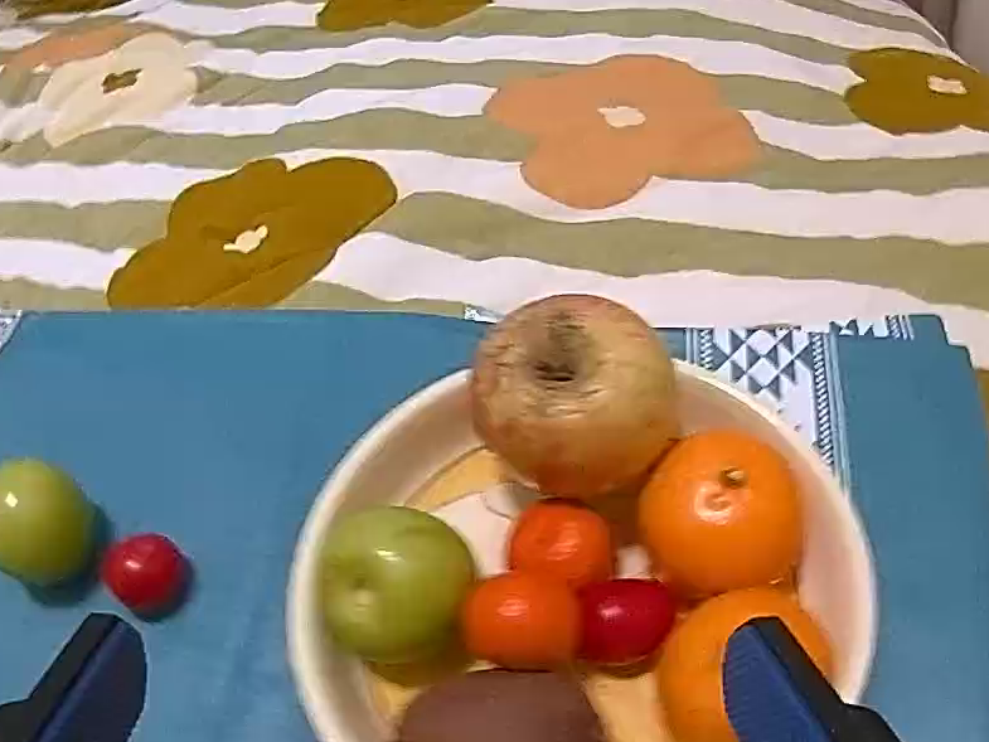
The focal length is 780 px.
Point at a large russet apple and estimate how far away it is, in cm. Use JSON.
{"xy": [572, 391], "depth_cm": 24.2}
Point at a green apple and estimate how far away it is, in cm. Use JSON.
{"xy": [394, 582], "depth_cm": 23.6}
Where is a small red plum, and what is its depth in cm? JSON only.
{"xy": [146, 572], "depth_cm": 28.7}
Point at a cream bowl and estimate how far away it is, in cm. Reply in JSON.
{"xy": [842, 524], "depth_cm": 24.0}
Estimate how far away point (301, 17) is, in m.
1.030
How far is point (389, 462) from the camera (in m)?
0.296
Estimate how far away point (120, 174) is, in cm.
86.0
